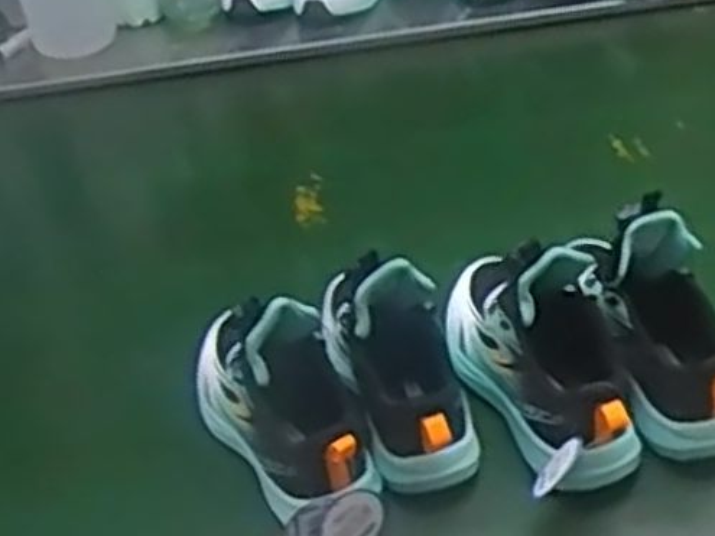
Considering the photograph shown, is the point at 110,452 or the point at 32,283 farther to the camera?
the point at 32,283

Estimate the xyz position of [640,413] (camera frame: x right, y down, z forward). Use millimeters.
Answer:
(187, 97, 713)

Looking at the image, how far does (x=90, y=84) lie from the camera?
1172 mm

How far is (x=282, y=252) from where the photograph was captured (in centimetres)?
97.4

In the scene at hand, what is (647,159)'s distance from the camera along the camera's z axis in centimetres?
100.0

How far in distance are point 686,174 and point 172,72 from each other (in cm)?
55.0

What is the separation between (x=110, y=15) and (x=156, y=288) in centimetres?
39.9

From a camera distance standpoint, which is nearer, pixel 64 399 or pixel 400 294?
pixel 400 294

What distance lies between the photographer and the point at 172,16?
4.009ft

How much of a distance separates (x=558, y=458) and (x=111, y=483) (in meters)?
0.325

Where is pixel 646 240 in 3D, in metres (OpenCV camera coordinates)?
(0.200, -0.019, 0.744)

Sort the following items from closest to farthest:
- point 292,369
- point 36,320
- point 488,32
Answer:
point 292,369
point 36,320
point 488,32

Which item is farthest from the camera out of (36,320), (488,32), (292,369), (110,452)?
(488,32)

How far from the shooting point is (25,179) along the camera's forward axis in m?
1.084

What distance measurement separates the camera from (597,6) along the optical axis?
3.845 ft

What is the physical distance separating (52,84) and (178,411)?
49.5 cm

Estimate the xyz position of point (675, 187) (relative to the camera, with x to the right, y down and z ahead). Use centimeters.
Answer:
(27.7, -7.1, 93.7)

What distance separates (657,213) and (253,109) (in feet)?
1.751

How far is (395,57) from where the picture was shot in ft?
3.780

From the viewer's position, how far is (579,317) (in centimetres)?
74.8

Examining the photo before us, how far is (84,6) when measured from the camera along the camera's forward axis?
1.195 m

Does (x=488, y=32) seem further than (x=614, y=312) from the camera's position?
Yes

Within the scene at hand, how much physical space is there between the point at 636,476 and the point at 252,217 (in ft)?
1.431
